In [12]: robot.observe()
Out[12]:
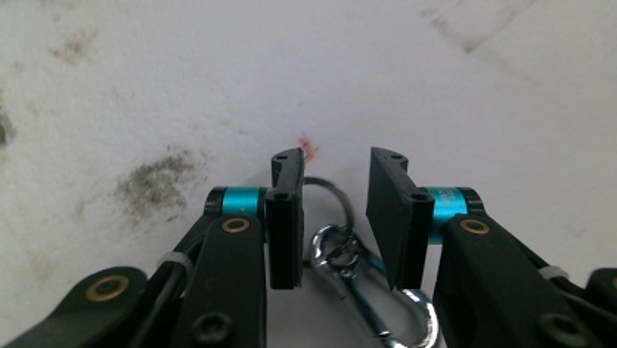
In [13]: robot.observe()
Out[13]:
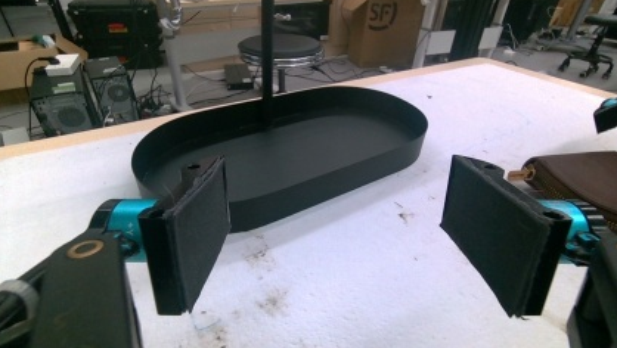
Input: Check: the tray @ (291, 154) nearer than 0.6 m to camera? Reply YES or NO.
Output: YES
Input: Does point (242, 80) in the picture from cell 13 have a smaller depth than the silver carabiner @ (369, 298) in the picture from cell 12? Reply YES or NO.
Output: NO
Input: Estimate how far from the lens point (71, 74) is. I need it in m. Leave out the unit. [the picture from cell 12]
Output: 0.129
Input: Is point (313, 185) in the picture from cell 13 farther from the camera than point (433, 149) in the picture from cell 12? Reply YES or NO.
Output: YES
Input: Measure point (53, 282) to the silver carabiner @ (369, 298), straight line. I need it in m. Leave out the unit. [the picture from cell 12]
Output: 0.102
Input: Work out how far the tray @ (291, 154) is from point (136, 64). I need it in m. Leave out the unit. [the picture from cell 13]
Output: 2.529
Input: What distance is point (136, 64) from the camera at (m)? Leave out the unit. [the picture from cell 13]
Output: 2.369
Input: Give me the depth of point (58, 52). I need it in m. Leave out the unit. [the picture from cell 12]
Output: 0.133
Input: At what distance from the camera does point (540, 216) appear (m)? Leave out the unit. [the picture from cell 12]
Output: 0.121
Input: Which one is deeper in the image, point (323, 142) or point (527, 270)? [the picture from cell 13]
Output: point (323, 142)
